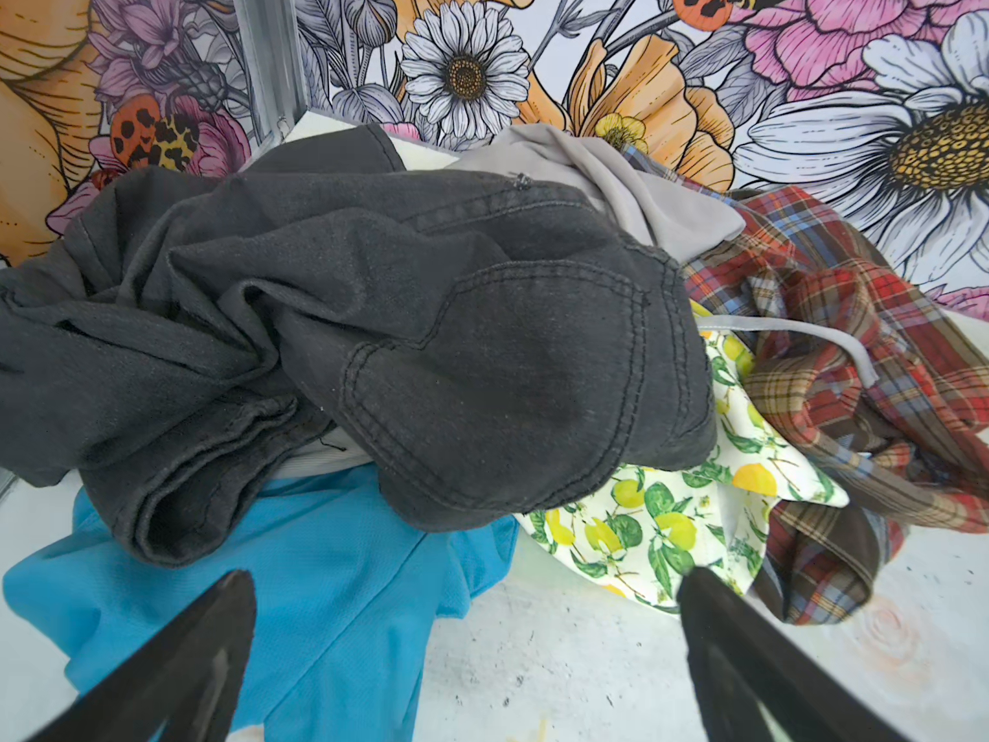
Which way is the lemon-print cloth at (657, 525) from the fingertips, left or right, and how far? Reply in plain English. About 12.2cm right, I think.
Based on the wrist camera, what up or down move of the end effector aligns it with the light grey garment at (623, 183)? Reply in plain English. Go 4.5cm up.
How distant is the dark grey garment at (367, 350) from the gripper fingertips? Reply in plain English. 12.1cm from the fingertips.
In the direction the gripper is pointing, how far off is the lemon-print cloth at (657, 525)? Reply in plain English. Roughly 13.8cm ahead of the tips.
Does the light grey garment at (623, 183) lie on the left-hand or right-hand side of the gripper? Reply in plain English. Right, I think.
Given the gripper's current pointing direction, how far ahead of the fingertips is the light grey garment at (623, 183)? Reply in plain English. Close to 27.9cm.
